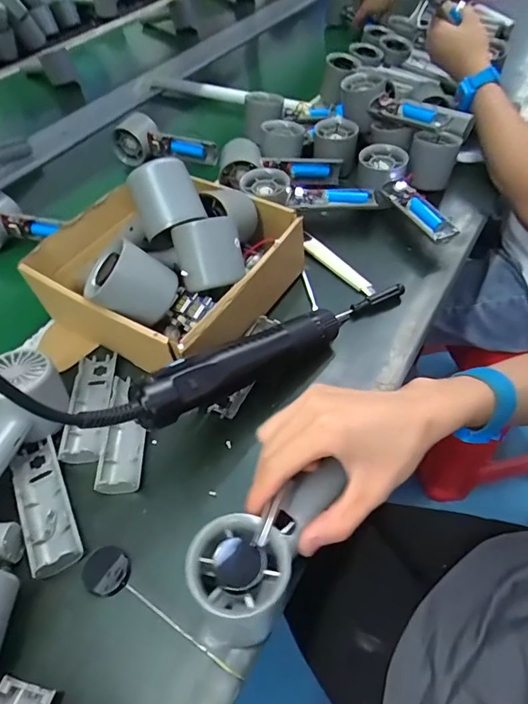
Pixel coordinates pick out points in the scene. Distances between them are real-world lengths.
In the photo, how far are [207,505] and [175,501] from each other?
2.5 cm

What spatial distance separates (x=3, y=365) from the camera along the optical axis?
0.343 m

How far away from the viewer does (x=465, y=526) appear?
19.25 inches

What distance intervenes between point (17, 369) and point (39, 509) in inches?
4.29

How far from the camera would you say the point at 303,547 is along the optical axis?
26.4 centimetres

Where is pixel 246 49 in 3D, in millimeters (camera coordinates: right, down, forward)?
(-63, -1088, 1537)

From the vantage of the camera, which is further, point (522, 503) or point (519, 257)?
point (522, 503)

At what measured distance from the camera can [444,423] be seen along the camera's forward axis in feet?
0.949

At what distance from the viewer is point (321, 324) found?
37.9 cm

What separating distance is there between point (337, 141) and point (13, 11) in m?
0.850

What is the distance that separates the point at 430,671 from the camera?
1.086ft

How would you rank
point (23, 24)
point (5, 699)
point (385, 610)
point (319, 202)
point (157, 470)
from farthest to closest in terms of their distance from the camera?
point (23, 24), point (319, 202), point (385, 610), point (157, 470), point (5, 699)

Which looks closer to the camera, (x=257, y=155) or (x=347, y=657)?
(x=347, y=657)

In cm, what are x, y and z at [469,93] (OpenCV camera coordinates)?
(26.6, -33.5, 55.3)

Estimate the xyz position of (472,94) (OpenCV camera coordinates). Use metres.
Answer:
(0.268, -0.331, 0.551)

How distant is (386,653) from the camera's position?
1.167 feet

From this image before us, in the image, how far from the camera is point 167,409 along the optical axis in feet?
0.917

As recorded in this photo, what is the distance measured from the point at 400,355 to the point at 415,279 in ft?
0.442

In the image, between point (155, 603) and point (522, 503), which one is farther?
point (522, 503)

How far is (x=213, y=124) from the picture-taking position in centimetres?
81.8

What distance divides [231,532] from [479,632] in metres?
0.239

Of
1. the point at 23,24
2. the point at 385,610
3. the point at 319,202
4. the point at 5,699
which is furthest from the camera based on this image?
the point at 23,24

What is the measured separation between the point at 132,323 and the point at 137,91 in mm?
658
